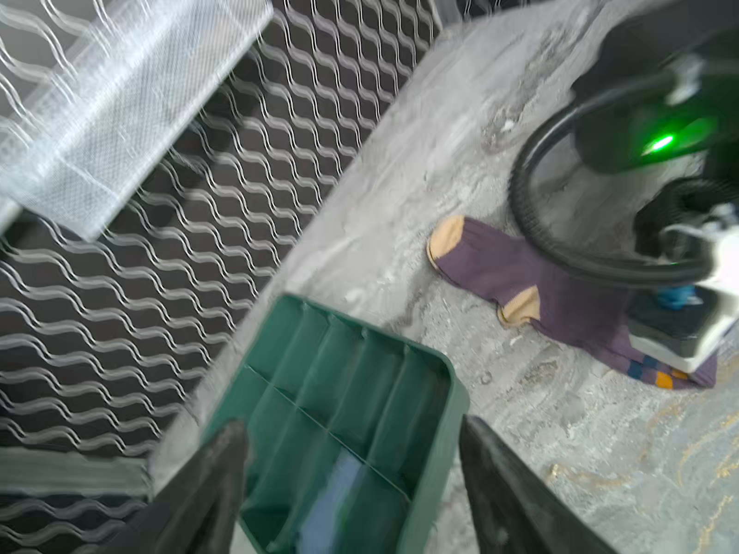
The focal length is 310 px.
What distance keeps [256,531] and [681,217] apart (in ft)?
1.45

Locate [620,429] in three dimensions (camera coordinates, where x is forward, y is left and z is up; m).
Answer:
(0.281, -0.211, -0.120)

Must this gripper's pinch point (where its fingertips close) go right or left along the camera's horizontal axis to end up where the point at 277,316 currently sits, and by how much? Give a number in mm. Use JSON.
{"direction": "left", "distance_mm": 137}

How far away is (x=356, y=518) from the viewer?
0.31 m

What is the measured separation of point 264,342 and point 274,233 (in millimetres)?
272

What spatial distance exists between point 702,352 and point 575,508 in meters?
0.17

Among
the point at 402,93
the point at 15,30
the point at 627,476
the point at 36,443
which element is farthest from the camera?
the point at 402,93

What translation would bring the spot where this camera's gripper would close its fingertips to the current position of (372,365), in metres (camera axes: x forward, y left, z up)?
(0.284, -0.008, -0.053)

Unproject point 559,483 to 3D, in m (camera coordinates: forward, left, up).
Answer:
(0.285, -0.162, -0.165)

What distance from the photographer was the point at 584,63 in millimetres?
468

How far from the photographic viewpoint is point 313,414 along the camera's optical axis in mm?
397

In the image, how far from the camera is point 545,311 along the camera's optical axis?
0.35m

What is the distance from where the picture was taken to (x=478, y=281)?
0.40 m

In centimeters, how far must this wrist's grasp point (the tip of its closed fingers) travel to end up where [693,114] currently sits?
21.0

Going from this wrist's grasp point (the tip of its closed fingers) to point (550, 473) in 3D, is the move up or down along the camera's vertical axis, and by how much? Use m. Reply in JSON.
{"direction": "down", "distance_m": 0.115}

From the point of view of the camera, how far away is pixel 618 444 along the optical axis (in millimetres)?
277

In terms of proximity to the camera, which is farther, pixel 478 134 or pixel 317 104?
pixel 317 104

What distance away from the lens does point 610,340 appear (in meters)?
0.30

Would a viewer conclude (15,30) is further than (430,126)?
No

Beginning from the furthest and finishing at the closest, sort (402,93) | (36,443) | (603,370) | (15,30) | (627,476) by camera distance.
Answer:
1. (402,93)
2. (36,443)
3. (15,30)
4. (603,370)
5. (627,476)

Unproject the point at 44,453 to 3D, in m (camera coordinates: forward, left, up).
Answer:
(0.516, 0.555, -0.281)

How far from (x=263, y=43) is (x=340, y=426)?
606mm

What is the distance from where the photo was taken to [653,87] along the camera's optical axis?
0.484ft

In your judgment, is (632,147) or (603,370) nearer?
(632,147)

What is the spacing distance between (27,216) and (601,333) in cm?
72.9

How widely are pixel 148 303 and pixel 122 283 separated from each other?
5.3cm

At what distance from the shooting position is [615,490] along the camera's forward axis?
0.27 metres
